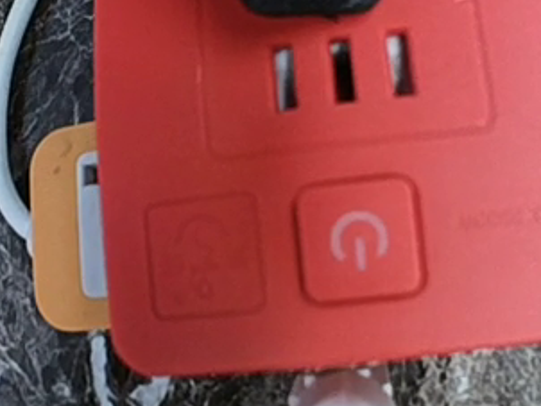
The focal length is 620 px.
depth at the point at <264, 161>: 65 mm.
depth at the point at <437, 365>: 145 mm.
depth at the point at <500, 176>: 59 mm.
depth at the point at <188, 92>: 68 mm.
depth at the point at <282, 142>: 65 mm.
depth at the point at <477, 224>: 59 mm.
